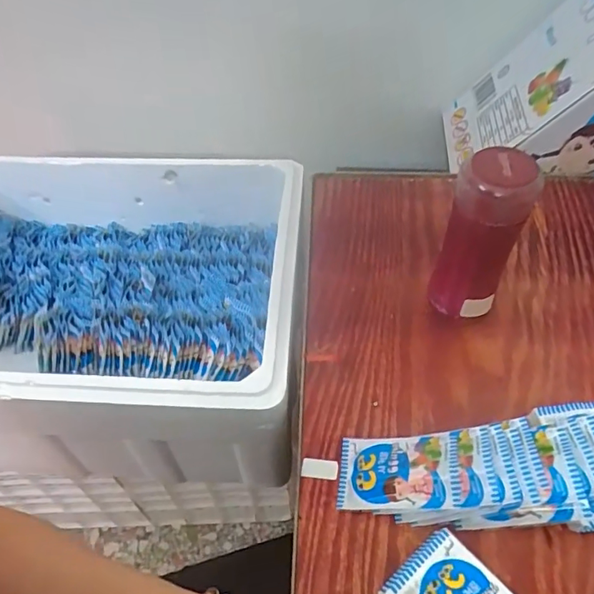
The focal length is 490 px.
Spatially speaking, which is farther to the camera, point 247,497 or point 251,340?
point 247,497

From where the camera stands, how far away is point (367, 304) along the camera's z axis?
57.0 cm

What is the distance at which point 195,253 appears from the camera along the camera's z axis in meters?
0.778

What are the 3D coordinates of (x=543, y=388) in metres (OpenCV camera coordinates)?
(0.246, 0.092, 0.485)

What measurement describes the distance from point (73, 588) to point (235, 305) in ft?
1.401

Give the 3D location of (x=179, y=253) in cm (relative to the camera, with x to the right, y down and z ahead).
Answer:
(-18.7, -6.9, 78.3)

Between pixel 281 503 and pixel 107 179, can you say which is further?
pixel 281 503

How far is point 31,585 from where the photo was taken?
1.002 ft

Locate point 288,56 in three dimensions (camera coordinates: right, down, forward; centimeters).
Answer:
(-1.1, -31.9, 66.0)

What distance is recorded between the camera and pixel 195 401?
1.549ft

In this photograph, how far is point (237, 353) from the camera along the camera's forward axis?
0.663 m

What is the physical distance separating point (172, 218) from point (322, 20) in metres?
0.381

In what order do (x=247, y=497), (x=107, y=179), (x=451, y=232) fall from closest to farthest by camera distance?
(x=451, y=232) → (x=107, y=179) → (x=247, y=497)

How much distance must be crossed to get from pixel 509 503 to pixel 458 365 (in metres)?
0.159

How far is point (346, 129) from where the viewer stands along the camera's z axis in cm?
104.9

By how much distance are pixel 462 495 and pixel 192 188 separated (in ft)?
1.905

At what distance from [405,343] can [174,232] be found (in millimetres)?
450

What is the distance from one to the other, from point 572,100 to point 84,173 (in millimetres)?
695

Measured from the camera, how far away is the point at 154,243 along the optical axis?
81.8 centimetres

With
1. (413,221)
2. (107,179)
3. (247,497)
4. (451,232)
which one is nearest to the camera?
(451,232)

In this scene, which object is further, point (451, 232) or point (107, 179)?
point (107, 179)

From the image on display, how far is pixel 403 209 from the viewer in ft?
2.170

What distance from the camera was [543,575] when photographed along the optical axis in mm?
377
